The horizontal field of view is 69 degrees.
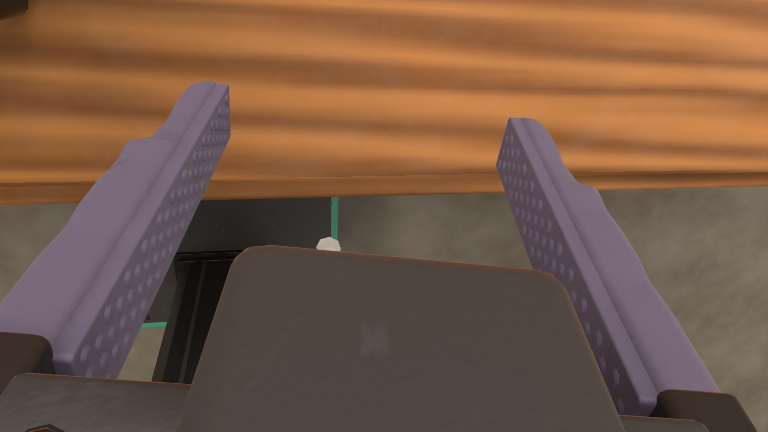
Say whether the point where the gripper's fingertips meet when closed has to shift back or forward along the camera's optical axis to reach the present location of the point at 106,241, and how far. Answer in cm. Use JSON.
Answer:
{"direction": "back", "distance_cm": 7.1}

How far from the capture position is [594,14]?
0.426m

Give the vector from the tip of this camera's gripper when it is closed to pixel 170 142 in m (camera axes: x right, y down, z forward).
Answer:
(-0.043, 0.010, -0.041)

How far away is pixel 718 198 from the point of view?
1.509 meters

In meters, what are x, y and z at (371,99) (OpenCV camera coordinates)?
(-0.009, -0.089, 0.424)

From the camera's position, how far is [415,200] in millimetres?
1350

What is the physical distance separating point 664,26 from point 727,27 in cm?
5.7

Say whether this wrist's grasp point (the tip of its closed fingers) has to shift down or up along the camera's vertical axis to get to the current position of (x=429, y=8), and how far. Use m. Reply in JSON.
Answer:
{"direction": "up", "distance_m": 0.123}

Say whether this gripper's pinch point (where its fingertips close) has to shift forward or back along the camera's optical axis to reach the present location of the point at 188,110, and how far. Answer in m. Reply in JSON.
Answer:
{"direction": "back", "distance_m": 0.026}

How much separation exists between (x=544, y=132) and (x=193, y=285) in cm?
89.8

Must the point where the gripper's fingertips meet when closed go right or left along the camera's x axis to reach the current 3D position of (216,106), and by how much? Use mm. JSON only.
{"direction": "left", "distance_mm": 39}

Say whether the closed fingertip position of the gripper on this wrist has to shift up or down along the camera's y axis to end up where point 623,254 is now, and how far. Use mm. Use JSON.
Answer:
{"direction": "down", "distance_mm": 34}

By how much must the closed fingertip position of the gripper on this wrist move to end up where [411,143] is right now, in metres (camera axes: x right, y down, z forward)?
(0.026, -0.031, 0.279)

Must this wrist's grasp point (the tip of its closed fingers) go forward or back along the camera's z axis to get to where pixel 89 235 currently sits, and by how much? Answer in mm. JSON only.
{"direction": "back", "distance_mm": 70}

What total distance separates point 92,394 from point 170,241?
5.9 centimetres

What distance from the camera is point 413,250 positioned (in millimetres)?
1411

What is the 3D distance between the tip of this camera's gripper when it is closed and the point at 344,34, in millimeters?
257

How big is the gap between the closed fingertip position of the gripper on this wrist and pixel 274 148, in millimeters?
274

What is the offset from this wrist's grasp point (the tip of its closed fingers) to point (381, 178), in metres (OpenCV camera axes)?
(0.002, -0.004, 0.294)

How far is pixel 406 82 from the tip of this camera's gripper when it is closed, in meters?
0.268
